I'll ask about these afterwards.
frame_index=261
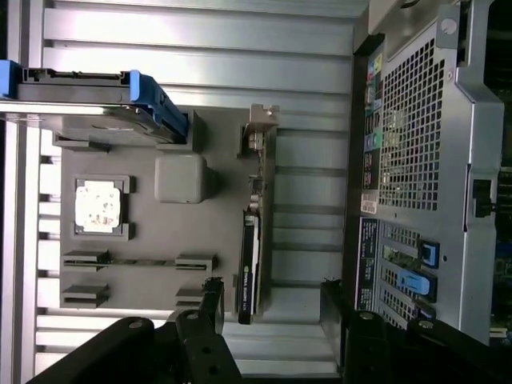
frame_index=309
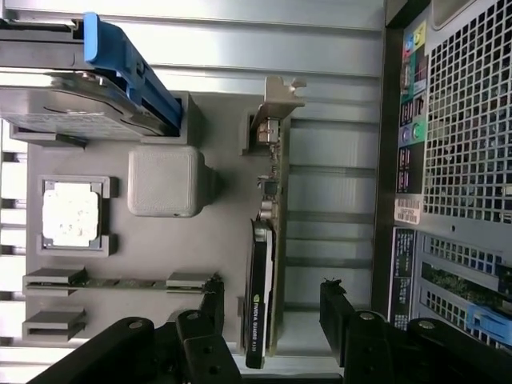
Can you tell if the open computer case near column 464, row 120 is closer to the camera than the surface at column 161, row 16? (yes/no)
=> yes
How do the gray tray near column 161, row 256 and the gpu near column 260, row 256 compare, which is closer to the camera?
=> the gpu
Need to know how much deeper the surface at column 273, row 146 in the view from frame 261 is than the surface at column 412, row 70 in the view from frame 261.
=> about 9.8 cm
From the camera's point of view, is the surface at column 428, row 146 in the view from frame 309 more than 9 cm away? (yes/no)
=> yes
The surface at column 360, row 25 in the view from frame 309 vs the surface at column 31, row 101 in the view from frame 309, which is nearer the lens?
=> the surface at column 31, row 101 in the view from frame 309
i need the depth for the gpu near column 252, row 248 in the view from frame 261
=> about 24.9 cm
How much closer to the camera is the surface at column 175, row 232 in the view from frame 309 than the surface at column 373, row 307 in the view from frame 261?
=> 5.1 cm
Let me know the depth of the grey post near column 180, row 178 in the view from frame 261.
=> about 18.2 cm
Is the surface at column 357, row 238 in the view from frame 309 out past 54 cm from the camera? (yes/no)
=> no
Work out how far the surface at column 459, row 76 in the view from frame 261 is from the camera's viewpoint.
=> about 17.5 cm
